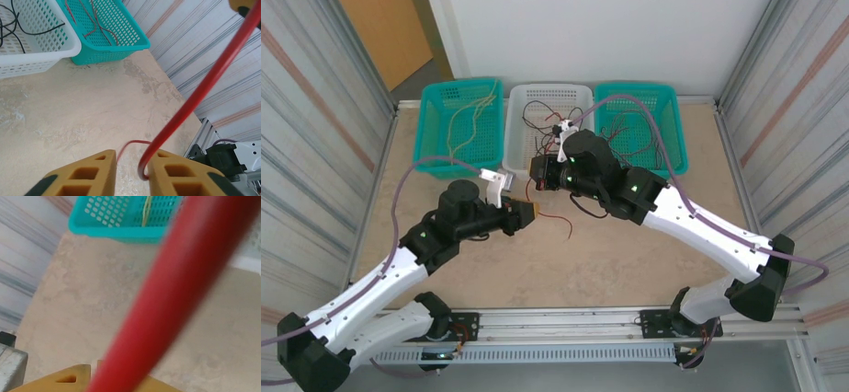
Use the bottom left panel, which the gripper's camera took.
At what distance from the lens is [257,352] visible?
1.279ft

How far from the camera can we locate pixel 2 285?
0.669 meters

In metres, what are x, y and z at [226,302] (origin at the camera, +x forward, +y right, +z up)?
(0.431, 0.126, -0.010)

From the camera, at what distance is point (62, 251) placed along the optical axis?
0.660 meters

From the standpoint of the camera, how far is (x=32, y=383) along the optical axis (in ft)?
0.252

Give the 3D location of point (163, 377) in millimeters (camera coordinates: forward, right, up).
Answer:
(441, 43, -113)

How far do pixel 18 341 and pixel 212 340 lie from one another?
15.81 inches

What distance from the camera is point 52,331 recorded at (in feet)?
1.929

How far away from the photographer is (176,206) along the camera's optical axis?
525 mm

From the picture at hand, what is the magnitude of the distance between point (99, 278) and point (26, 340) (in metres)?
0.204

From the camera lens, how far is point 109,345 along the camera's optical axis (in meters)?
0.501

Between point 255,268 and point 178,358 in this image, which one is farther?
point 178,358

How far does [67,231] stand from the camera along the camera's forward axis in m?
0.678

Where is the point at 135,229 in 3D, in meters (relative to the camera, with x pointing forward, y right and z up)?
(0.413, 0.006, 0.086)

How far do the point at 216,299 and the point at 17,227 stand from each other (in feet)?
1.505

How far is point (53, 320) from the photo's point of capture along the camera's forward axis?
0.597 m

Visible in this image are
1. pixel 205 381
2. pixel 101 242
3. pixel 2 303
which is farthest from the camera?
pixel 2 303

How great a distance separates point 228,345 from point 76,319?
27.1cm

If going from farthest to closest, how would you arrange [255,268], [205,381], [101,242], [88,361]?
[101,242]
[88,361]
[205,381]
[255,268]

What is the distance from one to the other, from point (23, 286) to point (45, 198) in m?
0.216

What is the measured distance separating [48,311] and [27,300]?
5.48 inches

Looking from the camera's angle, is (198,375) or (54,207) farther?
(54,207)

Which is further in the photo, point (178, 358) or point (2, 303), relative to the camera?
point (2, 303)
